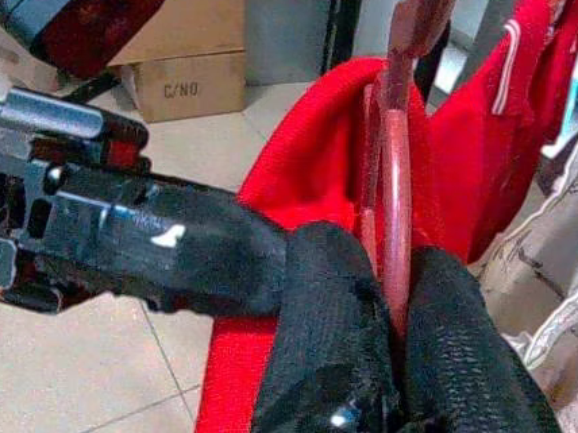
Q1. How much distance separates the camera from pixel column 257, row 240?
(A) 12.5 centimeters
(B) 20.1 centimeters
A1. A

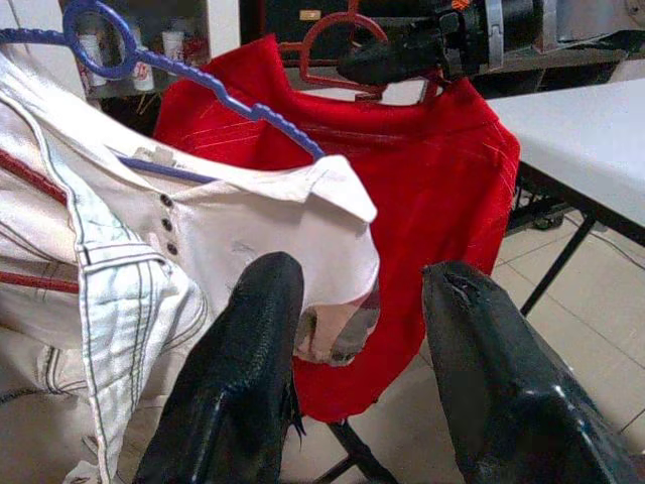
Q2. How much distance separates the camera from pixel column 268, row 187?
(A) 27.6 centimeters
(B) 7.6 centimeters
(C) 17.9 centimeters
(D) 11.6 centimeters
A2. A

